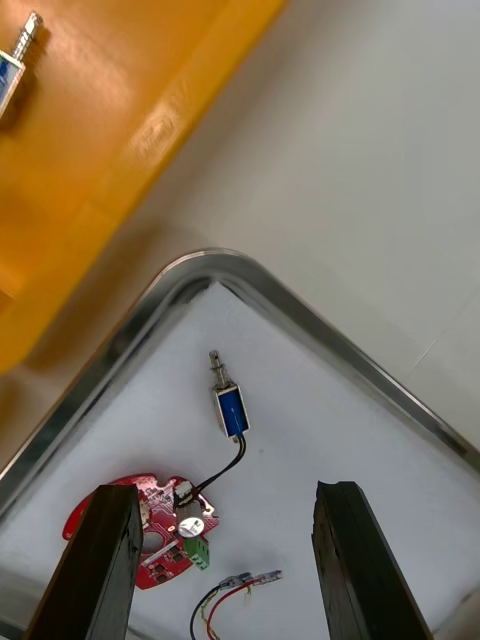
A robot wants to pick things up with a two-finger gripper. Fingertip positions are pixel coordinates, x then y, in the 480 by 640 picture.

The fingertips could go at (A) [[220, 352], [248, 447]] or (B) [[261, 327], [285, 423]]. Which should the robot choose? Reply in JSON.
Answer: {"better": "A", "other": "misses"}

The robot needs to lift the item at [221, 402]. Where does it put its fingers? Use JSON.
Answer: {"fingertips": [[197, 403], [256, 386]]}

